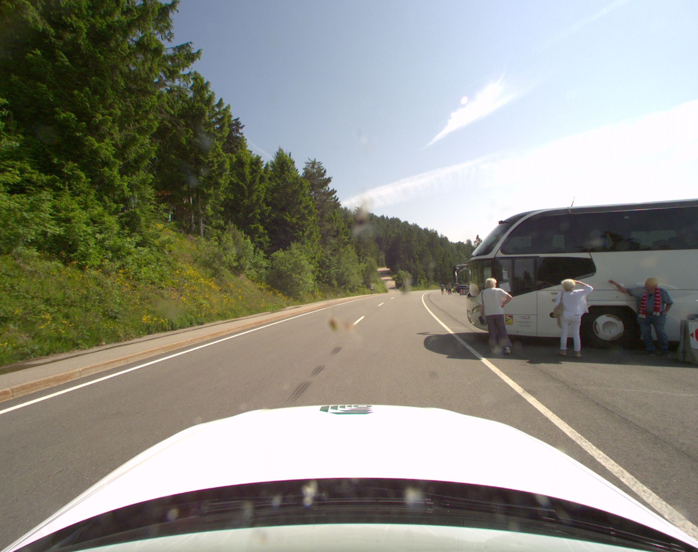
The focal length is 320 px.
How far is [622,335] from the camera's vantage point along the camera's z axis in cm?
749

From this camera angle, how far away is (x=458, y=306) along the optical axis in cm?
2206

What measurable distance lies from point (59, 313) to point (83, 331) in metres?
0.74

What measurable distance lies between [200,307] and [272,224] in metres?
22.0

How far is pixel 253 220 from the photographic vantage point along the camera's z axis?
3123 centimetres

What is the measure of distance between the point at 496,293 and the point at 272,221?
100ft

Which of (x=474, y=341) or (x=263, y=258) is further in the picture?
(x=263, y=258)

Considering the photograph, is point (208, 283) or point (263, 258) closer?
point (208, 283)

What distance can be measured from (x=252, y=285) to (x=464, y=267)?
17.3m

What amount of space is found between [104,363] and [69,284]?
5.44m

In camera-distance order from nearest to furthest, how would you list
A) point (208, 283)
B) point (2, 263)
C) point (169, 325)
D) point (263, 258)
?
point (2, 263) < point (169, 325) < point (208, 283) < point (263, 258)

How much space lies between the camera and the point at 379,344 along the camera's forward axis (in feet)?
26.5

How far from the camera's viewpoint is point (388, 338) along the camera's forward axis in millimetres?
9114

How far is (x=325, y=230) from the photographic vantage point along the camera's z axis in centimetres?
4683

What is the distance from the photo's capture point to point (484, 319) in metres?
7.28

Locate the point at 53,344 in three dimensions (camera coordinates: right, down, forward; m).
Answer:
(-7.01, 1.61, 7.35)

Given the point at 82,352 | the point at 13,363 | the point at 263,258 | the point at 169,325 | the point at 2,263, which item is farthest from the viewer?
the point at 263,258

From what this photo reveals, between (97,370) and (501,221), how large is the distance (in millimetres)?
9799

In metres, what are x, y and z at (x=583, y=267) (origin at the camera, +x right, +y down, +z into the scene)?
(5.50, -0.18, 7.66)

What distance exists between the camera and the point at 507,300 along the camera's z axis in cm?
709

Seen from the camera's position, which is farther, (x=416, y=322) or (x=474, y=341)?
(x=416, y=322)

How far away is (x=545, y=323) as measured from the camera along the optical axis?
307 inches

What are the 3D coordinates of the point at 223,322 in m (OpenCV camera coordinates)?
(-5.43, 1.97, 13.56)
